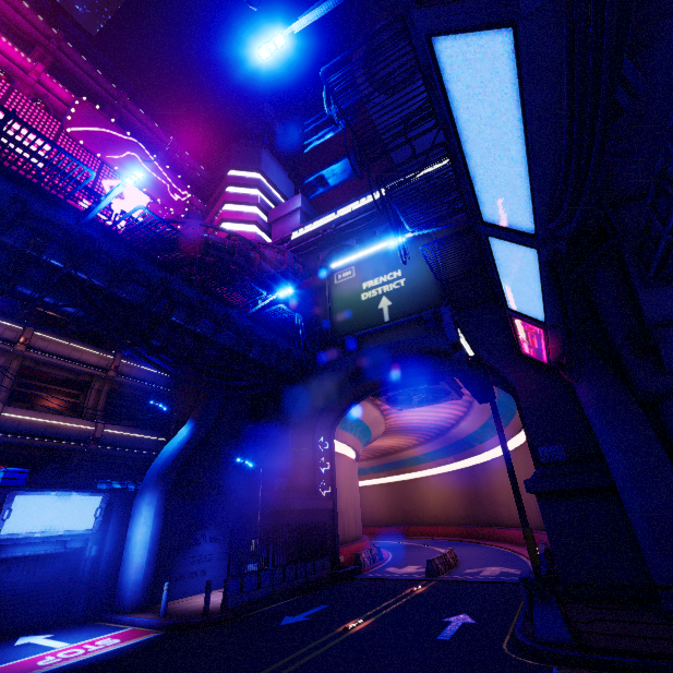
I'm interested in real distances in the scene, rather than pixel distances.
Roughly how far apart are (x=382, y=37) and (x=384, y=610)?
1358 inches

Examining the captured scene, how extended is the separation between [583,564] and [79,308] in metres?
20.9

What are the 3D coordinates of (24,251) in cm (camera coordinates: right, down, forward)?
(-1014, -277, 1135)

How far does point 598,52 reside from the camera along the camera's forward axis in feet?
11.8

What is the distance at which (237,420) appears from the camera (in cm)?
2247

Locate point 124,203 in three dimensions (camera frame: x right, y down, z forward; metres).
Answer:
(-16.19, -10.21, 26.66)

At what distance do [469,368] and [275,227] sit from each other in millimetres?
30155

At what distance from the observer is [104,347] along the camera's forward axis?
23970 millimetres

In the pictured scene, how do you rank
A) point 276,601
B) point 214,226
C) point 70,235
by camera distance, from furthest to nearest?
point 214,226, point 276,601, point 70,235

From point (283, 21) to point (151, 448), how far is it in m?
60.5

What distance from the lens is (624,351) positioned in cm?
1341

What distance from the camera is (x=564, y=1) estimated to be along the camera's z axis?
349 cm

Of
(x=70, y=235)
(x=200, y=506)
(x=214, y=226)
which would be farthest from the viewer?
(x=214, y=226)

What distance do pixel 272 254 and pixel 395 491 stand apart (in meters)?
45.5

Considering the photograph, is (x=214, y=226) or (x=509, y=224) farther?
(x=214, y=226)

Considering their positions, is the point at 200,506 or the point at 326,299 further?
the point at 326,299

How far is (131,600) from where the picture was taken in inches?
574

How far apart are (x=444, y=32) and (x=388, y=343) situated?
16.5 meters

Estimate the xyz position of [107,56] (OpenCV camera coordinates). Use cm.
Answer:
(-2386, -2926, 3613)

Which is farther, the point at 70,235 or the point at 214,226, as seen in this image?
the point at 214,226

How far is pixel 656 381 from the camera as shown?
12.1 metres

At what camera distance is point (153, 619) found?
13.1m

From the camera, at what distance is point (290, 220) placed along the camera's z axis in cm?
3339
